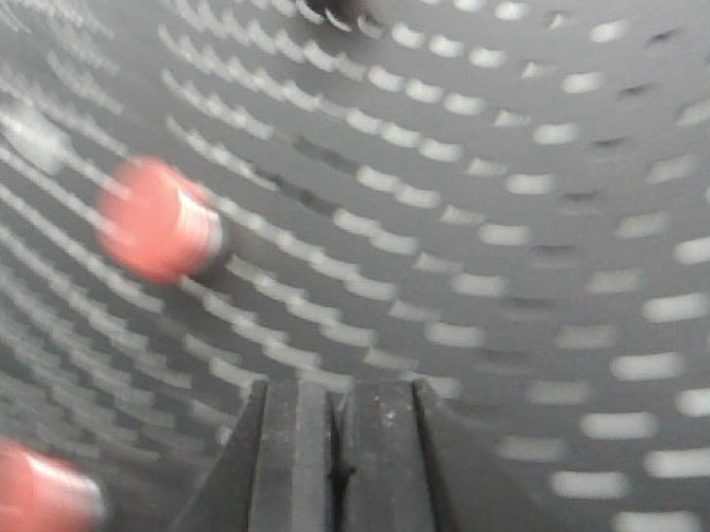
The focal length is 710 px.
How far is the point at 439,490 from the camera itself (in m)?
0.081

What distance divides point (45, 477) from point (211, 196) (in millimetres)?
121

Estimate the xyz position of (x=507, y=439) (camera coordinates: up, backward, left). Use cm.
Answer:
(-4.8, -20.0, -4.2)

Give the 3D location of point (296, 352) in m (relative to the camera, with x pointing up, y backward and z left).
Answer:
(-0.027, -0.227, 0.019)

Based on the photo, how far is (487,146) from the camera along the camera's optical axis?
21.7 centimetres

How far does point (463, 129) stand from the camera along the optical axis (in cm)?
22.1

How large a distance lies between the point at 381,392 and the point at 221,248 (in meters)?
0.173

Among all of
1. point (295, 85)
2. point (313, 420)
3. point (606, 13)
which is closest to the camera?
point (313, 420)

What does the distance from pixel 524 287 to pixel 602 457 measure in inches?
1.90

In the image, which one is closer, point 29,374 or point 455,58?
point 455,58

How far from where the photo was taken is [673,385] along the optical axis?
17.7 centimetres

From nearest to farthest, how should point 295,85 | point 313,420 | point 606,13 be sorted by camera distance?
1. point 313,420
2. point 606,13
3. point 295,85

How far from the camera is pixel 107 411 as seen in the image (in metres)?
0.284

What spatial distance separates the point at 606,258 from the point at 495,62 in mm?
71

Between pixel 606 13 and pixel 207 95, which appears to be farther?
pixel 207 95

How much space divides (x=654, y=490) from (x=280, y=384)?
4.55 inches

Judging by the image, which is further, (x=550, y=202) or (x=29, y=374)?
(x=29, y=374)

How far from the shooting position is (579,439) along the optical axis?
0.630 ft

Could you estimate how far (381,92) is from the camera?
0.793 ft

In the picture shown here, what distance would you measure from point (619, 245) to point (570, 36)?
0.213ft

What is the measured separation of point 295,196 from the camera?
248 millimetres

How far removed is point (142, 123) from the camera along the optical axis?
0.311 metres

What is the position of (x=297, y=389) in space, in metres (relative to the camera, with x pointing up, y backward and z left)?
(-0.018, -0.104, 0.008)
